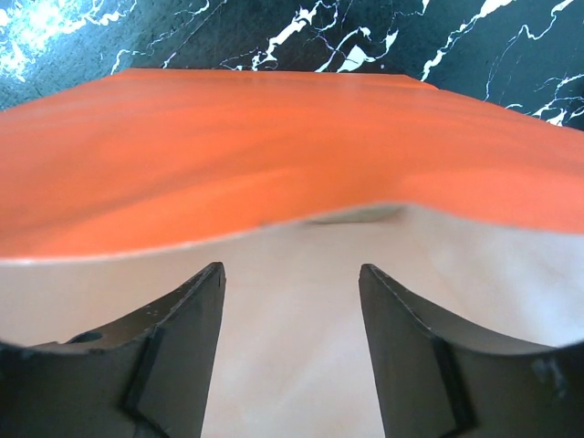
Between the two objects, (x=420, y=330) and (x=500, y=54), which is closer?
(x=420, y=330)

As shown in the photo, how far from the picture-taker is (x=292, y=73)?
0.266 m

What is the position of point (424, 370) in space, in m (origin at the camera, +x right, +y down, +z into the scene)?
(0.027, 0.031, 0.074)

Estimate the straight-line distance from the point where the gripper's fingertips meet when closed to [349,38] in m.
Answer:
0.196

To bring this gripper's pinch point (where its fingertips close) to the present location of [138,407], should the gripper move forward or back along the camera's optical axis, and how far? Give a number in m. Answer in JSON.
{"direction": "back", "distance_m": 0.082}

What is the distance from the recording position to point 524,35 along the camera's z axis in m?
0.273

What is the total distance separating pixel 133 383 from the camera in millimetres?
65

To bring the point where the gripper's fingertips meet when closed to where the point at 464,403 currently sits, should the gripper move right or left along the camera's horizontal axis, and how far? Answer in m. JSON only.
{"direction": "right", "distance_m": 0.030}

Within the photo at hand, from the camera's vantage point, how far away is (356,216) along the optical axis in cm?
28.8

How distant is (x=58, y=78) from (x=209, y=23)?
0.382 feet

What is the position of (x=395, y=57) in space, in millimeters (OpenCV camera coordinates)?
(76, -127, 271)

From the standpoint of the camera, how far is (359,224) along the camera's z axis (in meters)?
0.289

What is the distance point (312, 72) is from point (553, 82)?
0.202 metres

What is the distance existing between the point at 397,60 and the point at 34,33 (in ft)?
0.847

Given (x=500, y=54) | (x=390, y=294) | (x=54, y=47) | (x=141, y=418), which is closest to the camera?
(x=141, y=418)

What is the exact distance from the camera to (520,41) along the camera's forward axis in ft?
0.902

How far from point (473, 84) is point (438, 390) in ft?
0.946

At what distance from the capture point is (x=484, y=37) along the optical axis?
27.1cm

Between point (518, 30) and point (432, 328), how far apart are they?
0.962ft

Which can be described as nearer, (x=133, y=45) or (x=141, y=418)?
(x=141, y=418)

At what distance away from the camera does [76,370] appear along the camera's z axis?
1.92 inches

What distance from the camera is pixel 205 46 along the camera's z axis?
0.838 ft

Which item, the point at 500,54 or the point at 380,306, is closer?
the point at 380,306

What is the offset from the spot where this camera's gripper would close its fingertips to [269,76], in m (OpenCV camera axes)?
(-0.017, -0.125, 0.109)

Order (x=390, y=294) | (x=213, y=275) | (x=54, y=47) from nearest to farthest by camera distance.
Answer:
(x=390, y=294)
(x=213, y=275)
(x=54, y=47)

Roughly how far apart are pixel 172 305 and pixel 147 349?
0.024 meters

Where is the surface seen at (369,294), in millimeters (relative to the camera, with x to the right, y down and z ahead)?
(27, 26, 129)
